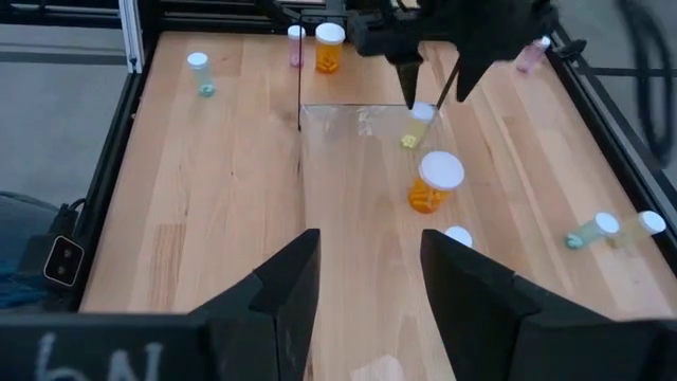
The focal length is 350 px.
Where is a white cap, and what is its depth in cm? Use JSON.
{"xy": [440, 168], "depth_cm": 35.7}
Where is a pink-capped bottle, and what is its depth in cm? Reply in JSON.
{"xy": [530, 57], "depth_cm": 60.6}
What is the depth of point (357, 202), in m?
0.402
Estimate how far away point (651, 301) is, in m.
0.419
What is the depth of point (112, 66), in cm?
160.9
